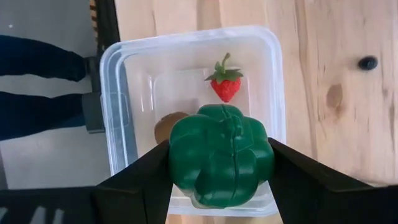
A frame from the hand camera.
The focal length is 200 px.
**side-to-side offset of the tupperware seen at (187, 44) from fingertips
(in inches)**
From here, 1.0 inches to the left.

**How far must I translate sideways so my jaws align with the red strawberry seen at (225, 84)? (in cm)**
Maybe 1.3 centimetres to the right.

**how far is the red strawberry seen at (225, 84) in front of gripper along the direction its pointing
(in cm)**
About 11.5 centimetres, forward only.

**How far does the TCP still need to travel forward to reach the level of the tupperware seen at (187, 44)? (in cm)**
Approx. 9.8 centimetres.

